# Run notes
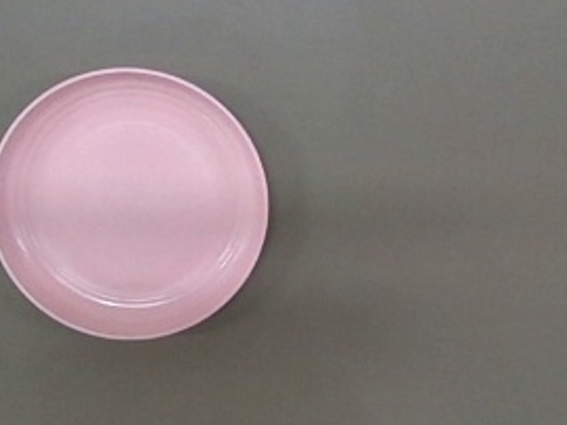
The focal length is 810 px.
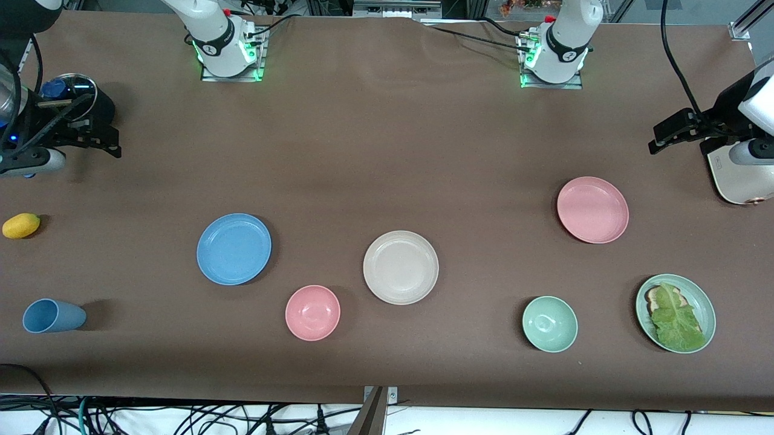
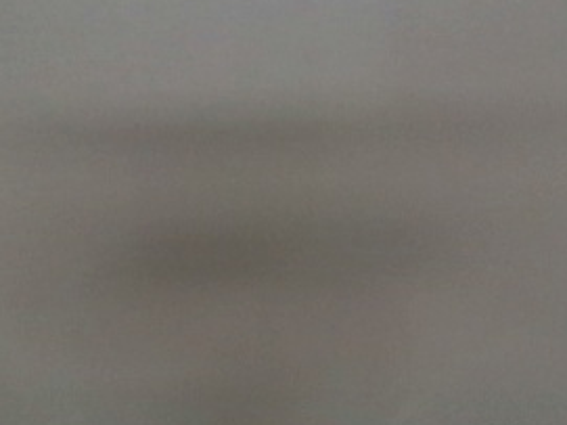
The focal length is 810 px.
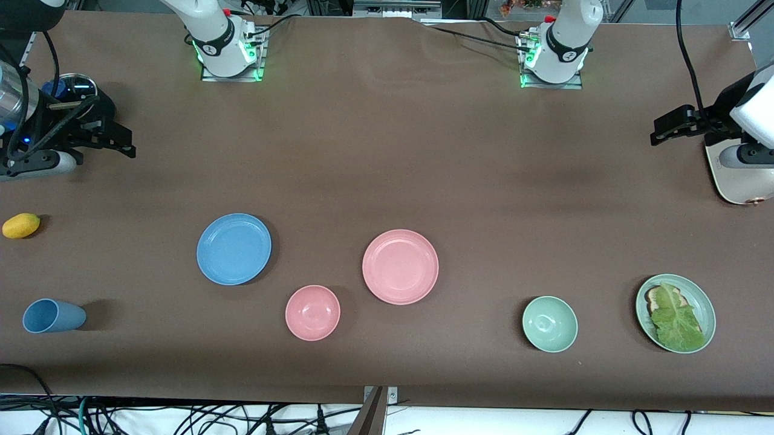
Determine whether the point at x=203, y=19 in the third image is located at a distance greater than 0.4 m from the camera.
Yes.
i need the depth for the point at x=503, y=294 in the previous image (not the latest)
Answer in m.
0.649 m.
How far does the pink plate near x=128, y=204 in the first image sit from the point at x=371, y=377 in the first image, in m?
0.232 m.
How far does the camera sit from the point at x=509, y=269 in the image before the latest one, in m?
0.641 m.
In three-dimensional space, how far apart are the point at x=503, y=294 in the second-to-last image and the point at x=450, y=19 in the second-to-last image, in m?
0.222 m.
